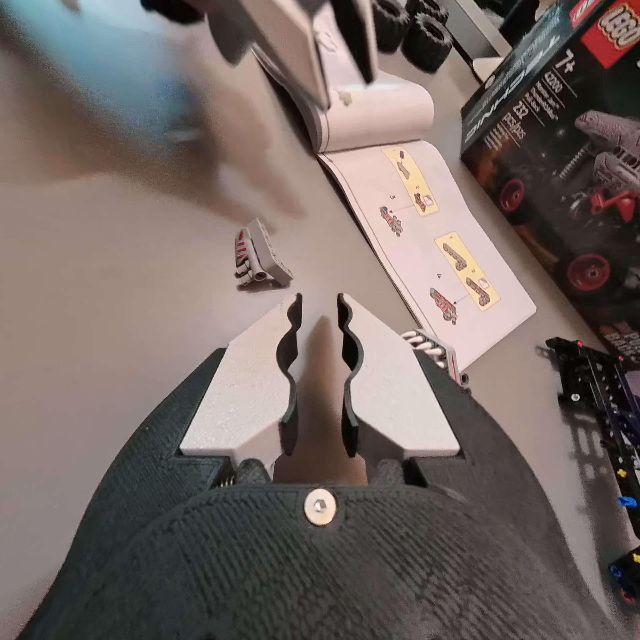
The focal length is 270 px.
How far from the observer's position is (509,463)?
60 mm

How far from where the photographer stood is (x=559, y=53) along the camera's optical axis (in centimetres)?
20.0

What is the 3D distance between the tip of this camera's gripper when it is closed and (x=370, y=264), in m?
0.061

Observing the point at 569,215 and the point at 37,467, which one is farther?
the point at 569,215

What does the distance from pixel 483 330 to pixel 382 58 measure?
0.312m

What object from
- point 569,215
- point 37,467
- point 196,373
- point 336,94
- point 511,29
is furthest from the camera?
point 511,29

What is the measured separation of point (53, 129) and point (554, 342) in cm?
36.0

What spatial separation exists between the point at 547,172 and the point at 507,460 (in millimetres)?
281

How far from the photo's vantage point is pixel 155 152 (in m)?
0.165

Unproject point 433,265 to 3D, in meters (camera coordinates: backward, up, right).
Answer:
(-0.213, 0.043, 0.090)

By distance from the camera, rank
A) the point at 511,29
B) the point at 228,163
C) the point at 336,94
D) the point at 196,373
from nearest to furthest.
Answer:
the point at 196,373 < the point at 228,163 < the point at 336,94 < the point at 511,29

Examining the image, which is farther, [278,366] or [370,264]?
[370,264]

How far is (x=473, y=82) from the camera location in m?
0.354

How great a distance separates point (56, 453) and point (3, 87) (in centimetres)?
19.7

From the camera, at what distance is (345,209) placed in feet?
0.668

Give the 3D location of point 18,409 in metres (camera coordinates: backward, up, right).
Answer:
(-0.107, -0.036, -0.120)

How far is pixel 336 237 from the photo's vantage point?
19.1cm

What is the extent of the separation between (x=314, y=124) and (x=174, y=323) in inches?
6.81

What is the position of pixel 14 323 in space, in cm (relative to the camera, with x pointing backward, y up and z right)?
(-11.6, -0.2, -13.1)

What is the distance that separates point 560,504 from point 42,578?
27.4 centimetres

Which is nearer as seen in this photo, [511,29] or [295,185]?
[295,185]

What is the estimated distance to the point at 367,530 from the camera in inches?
1.84

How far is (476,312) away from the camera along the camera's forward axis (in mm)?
212

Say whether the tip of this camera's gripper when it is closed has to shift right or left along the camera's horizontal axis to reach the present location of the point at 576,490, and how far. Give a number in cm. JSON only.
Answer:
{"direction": "right", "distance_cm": 17.9}

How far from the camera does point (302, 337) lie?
6.20 inches

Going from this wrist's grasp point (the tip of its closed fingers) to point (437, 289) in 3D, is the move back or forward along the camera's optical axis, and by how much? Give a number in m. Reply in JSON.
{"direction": "forward", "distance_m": 0.053}

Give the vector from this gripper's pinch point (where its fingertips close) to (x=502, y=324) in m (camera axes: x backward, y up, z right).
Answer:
(-0.065, -0.018, 0.148)
